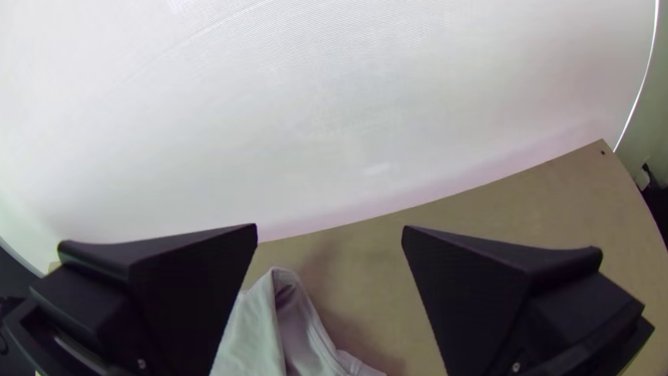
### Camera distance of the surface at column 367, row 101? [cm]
18.7 centimetres

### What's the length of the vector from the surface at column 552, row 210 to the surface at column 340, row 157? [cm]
20.8 centimetres

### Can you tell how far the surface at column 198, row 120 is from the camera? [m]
0.181 metres

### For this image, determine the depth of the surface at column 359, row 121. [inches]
7.9 inches

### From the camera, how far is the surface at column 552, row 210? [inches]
7.2 inches

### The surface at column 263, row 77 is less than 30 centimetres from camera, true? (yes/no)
yes

